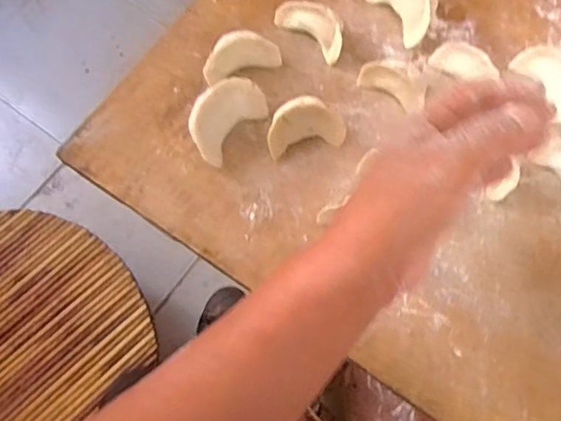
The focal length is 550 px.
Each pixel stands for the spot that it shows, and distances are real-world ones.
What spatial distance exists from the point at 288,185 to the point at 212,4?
16.6 cm

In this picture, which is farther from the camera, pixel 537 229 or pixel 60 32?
pixel 60 32

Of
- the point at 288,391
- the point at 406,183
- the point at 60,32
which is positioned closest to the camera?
the point at 406,183

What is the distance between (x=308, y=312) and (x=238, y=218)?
12.6 centimetres

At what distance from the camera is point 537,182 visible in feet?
1.307

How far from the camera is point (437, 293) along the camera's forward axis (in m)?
0.373

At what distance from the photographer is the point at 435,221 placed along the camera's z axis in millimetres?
265

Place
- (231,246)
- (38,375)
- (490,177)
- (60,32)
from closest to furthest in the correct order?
(490,177) → (231,246) → (38,375) → (60,32)

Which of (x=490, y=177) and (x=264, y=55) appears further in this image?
(x=264, y=55)

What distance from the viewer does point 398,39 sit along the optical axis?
0.435 metres

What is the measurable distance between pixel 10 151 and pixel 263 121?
1.984ft

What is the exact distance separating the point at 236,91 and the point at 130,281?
402 mm

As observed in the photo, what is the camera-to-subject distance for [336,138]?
40.5 cm

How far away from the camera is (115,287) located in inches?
28.04

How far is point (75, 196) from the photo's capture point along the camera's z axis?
85.8 centimetres

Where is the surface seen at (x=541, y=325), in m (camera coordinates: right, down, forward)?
(0.174, 0.076, 0.363)

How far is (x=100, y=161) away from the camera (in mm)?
399

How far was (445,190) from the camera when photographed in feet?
0.854

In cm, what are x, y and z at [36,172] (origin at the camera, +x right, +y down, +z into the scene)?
(-39.6, -6.2, 88.5)

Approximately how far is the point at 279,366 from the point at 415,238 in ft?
0.323

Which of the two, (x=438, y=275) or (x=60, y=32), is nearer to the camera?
(x=438, y=275)

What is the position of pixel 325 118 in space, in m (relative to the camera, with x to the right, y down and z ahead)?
(0.033, -0.067, 0.399)

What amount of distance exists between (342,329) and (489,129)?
0.416ft
